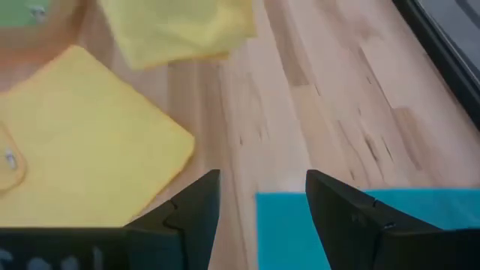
[request] Of right or left, which half of the picture contains the part of the yellow towel at <103, 149>?
[reply] left
[request] To blur out the part of the yellow towel at <103, 149> for privacy, which half of the image should I blur, right or left?
[reply] left
